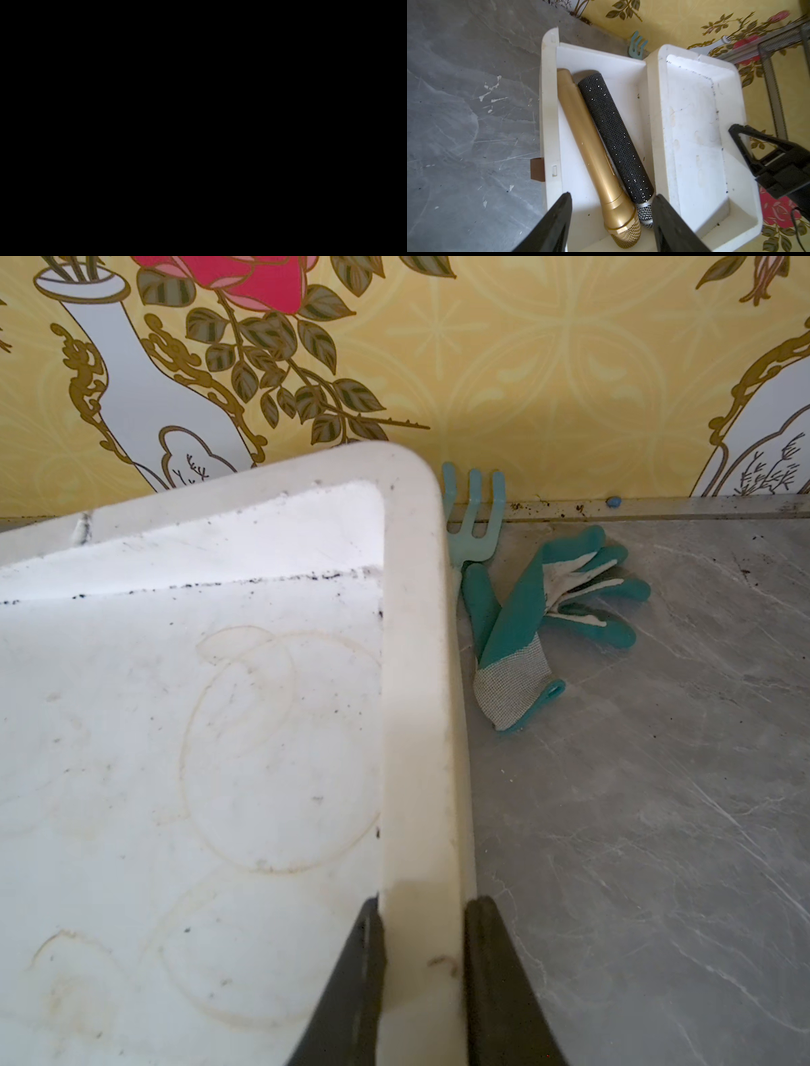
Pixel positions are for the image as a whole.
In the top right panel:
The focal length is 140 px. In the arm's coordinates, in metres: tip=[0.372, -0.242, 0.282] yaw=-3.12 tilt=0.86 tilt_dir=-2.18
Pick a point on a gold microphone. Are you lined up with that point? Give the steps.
Gold microphone: pixel (592, 139)
Where the gripper would land, going straight down: (563, 177)
Gap right in the image ~ 0.027 m
Gap up in the image ~ 0.044 m
Image right, in the arm's axes = (cos(yaw), sin(yaw)) = (cos(-3.12), sin(-3.12)) = (-1.000, -0.022)
Image up, in the arm's axes = (-sin(yaw), cos(yaw)) = (0.022, -1.000)
Move = gap right * image right + gap up * image up = 0.027 * (-1.000, -0.022) + 0.044 * (0.022, -1.000) = (-0.026, -0.045) m
Goal = tip + move = (0.372, -0.242) + (-0.026, -0.045) = (0.346, -0.287) m
Length of the move = sqrt((-0.026)**2 + (-0.045)**2) = 0.052 m
Lined up (within 0.02 m)? 0.052 >= 0.02, so no
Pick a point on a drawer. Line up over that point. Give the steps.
Drawer: pixel (549, 109)
Where the gripper would land, going straight down: (563, 177)
Gap right in the image ~ -0.034 m
Gap up in the image ~ 0.067 m
Image right, in the arm's axes = (cos(yaw), sin(yaw)) = (cos(-3.12), sin(-3.12)) = (-1.000, -0.022)
Image up, in the arm's axes = (-sin(yaw), cos(yaw)) = (0.022, -1.000)
Move = gap right * image right + gap up * image up = -0.034 * (-1.000, -0.022) + 0.067 * (0.022, -1.000) = (0.035, -0.066) m
Goal = tip + move = (0.372, -0.242) + (0.035, -0.066) = (0.407, -0.308) m
Length of the move = sqrt(0.035**2 + (-0.066)**2) = 0.075 m
Already lined up (within 0.02 m)? 0.075 >= 0.02, so no
